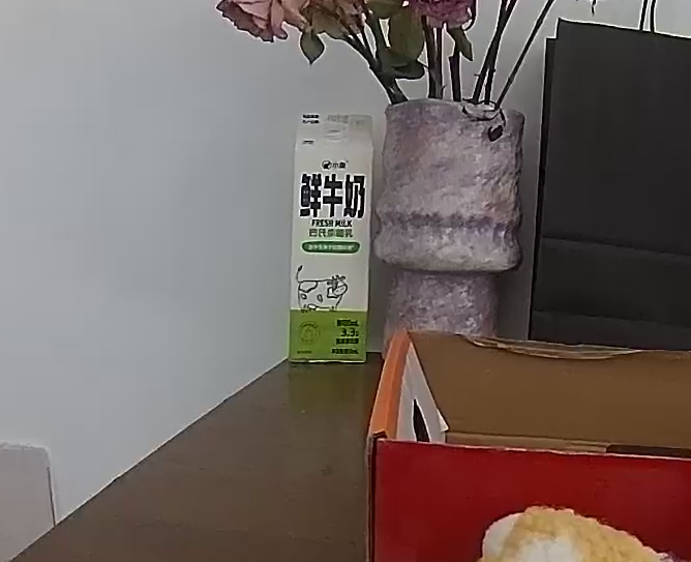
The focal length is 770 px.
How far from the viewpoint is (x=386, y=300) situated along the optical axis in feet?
2.392

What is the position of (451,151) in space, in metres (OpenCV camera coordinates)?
(0.089, -0.113, 0.660)

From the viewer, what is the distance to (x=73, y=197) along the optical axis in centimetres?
88.8

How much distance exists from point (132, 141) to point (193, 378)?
0.284 metres

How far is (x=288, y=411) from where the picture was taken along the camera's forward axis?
560mm

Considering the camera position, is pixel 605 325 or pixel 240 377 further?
pixel 240 377

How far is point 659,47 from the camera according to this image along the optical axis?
63.7cm

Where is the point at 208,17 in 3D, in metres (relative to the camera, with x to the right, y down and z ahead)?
(-0.156, -0.303, 0.834)

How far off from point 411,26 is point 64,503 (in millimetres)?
710

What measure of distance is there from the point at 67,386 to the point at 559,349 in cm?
65.8

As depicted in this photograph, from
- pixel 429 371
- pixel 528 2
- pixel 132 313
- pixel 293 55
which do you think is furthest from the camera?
pixel 132 313

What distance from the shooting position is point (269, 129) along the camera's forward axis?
2.715 feet

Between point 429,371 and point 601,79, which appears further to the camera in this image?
point 601,79

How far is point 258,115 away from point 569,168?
346 mm

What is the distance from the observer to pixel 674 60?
63.3 centimetres

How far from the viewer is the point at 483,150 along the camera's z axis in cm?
66.0

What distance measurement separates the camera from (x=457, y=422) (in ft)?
1.578

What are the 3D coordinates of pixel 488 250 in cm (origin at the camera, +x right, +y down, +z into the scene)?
(12.4, -2.8, 67.1)

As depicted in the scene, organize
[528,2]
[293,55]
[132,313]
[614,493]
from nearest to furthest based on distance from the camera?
[614,493], [528,2], [293,55], [132,313]

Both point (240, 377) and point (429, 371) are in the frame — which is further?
point (240, 377)

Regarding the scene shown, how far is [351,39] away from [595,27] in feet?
0.706

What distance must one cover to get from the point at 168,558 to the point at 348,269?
43.1 centimetres

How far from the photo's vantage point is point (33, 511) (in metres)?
0.943
